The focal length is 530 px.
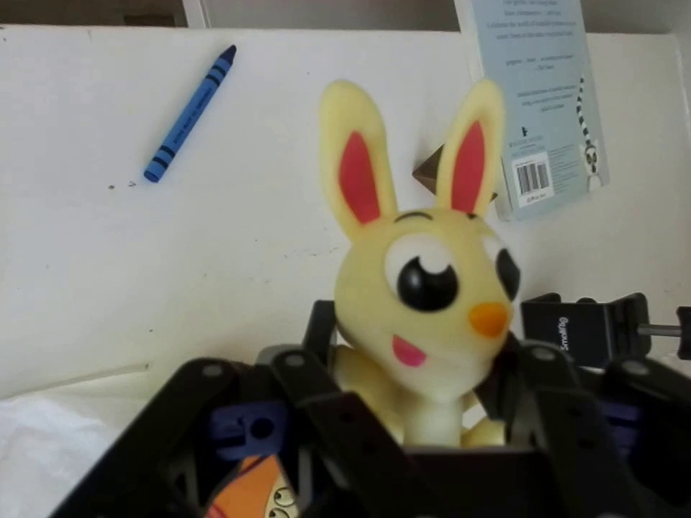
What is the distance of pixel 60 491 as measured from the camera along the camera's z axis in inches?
7.91

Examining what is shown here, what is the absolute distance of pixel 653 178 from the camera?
0.651m

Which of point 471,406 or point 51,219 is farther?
point 51,219

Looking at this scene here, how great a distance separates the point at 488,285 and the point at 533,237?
0.364m

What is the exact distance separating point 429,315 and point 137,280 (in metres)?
0.153

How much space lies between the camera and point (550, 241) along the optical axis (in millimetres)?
495

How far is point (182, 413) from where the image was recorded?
4.02 inches

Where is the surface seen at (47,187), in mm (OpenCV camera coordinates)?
(-123, -30, 209)

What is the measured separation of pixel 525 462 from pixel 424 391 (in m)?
0.043

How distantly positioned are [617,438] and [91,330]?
0.195 metres

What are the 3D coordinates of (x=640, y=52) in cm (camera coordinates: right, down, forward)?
(33.3, -23.6, 63.2)

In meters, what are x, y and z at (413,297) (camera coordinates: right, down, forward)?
(0.017, 0.010, 0.132)

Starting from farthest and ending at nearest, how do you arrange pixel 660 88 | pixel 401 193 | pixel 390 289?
1. pixel 660 88
2. pixel 401 193
3. pixel 390 289

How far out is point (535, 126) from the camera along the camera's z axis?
1.470 ft

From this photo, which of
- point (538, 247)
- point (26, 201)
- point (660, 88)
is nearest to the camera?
point (26, 201)

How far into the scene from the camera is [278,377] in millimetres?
119

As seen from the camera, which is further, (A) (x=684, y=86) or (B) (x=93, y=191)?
(A) (x=684, y=86)

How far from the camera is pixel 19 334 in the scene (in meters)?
0.201

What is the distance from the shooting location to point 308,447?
106 millimetres

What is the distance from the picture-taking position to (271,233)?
0.279 metres

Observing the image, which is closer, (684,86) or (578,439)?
(578,439)

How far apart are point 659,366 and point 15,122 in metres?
0.231
